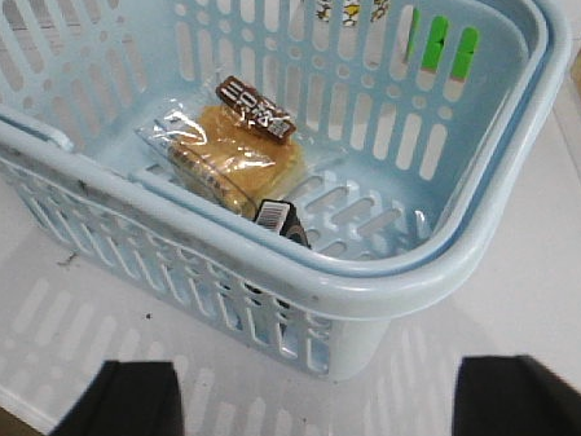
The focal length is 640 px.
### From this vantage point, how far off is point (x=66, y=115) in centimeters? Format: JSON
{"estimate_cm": 45.4}

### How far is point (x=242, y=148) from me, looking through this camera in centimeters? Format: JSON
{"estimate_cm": 44.8}

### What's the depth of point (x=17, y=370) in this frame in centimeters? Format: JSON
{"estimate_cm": 41.2}

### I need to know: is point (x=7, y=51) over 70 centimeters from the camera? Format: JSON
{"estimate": false}

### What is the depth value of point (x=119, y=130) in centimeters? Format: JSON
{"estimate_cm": 50.9}

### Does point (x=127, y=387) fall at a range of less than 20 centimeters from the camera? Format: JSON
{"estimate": true}

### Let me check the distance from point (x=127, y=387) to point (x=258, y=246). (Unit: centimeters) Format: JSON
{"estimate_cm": 14.7}

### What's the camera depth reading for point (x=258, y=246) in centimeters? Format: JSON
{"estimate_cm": 24.9}

